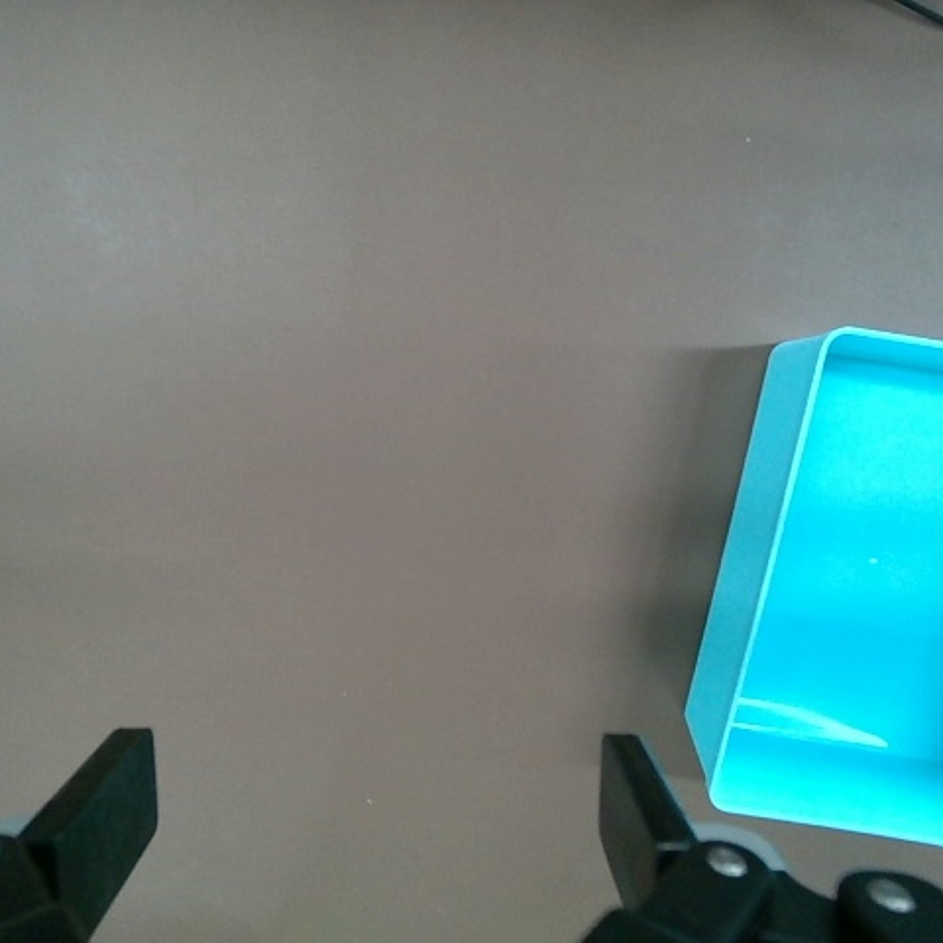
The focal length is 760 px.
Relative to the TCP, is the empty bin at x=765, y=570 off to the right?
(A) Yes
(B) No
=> A
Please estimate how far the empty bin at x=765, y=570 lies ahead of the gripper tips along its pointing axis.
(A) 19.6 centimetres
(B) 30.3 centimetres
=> B
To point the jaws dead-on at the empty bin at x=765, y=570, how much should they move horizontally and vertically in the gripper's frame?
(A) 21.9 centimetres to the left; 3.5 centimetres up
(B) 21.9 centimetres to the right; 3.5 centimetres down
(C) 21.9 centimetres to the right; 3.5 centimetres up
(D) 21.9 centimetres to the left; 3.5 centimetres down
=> B
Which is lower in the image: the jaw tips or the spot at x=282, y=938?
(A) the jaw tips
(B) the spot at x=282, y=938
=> B
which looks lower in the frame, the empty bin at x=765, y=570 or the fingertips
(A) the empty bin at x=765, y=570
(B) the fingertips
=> B
